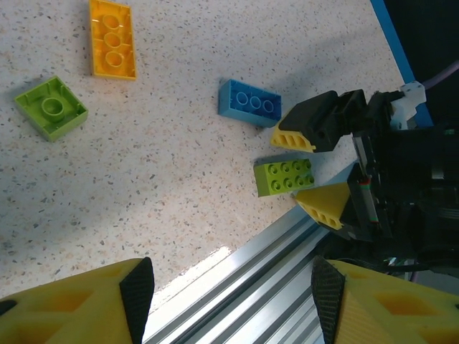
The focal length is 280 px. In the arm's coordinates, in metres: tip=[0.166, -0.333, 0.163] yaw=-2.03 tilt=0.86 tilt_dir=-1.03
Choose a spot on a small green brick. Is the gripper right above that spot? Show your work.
Small green brick: at (51, 107)
Spot straight below the gripper: (132, 251)
Error right in the picture ~ -0.067 m
Error up in the picture ~ 0.099 m
Picture right, in the arm's axes = (cos(yaw), sin(yaw)) = (cos(-2.03), sin(-2.03)) = (-0.443, -0.896)
Picture up, in the arm's axes = (-sin(yaw), cos(yaw)) = (0.896, -0.443)
Move = error right * picture right + error up * picture up = -0.067 * (-0.443, -0.896) + 0.099 * (0.896, -0.443) = (0.118, 0.016) m
Goal = tip + move = (0.166, -0.333) + (0.118, 0.016) = (0.284, -0.317) m
Length of the move = sqrt(0.118**2 + 0.016**2) = 0.119 m
Lined up (within 0.02 m)? 0.119 >= 0.02, so no
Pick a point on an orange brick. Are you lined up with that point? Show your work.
Orange brick: at (112, 46)
Spot straight below the gripper: (132, 251)
Error right in the picture ~ -0.033 m
Error up in the picture ~ 0.158 m
Picture right, in the arm's axes = (cos(yaw), sin(yaw)) = (cos(-2.03), sin(-2.03)) = (-0.443, -0.896)
Picture up, in the arm's axes = (-sin(yaw), cos(yaw)) = (0.896, -0.443)
Move = error right * picture right + error up * picture up = -0.033 * (-0.443, -0.896) + 0.158 * (0.896, -0.443) = (0.156, -0.040) m
Goal = tip + move = (0.166, -0.333) + (0.156, -0.040) = (0.322, -0.373) m
Length of the move = sqrt(0.156**2 + (-0.040)**2) = 0.161 m
Lined up (within 0.02 m)? 0.161 >= 0.02, so no
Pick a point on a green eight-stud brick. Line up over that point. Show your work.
Green eight-stud brick: at (284, 175)
Spot straight below the gripper: (132, 251)
Error right in the picture ~ 0.140 m
Error up in the picture ~ 0.073 m
Picture right, in the arm's axes = (cos(yaw), sin(yaw)) = (cos(-2.03), sin(-2.03)) = (-0.443, -0.896)
Picture up, in the arm's axes = (-sin(yaw), cos(yaw)) = (0.896, -0.443)
Move = error right * picture right + error up * picture up = 0.140 * (-0.443, -0.896) + 0.073 * (0.896, -0.443) = (0.003, -0.158) m
Goal = tip + move = (0.166, -0.333) + (0.003, -0.158) = (0.169, -0.491) m
Length of the move = sqrt(0.003**2 + (-0.158)**2) = 0.158 m
Lined up before the move (within 0.02 m)? 0.158 >= 0.02, so no
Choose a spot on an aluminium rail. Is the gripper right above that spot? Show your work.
Aluminium rail: at (287, 265)
Spot straight below the gripper: (132, 251)
Error right in the picture ~ 0.160 m
Error up in the picture ~ -0.018 m
Picture right, in the arm's axes = (cos(yaw), sin(yaw)) = (cos(-2.03), sin(-2.03)) = (-0.443, -0.896)
Picture up, in the arm's axes = (-sin(yaw), cos(yaw)) = (0.896, -0.443)
Move = error right * picture right + error up * picture up = 0.160 * (-0.443, -0.896) + (-0.018) * (0.896, -0.443) = (-0.087, -0.135) m
Goal = tip + move = (0.166, -0.333) + (-0.087, -0.135) = (0.079, -0.468) m
Length of the move = sqrt((-0.087)**2 + (-0.135)**2) = 0.161 m
Lined up (within 0.02 m)? 0.161 >= 0.02, so no
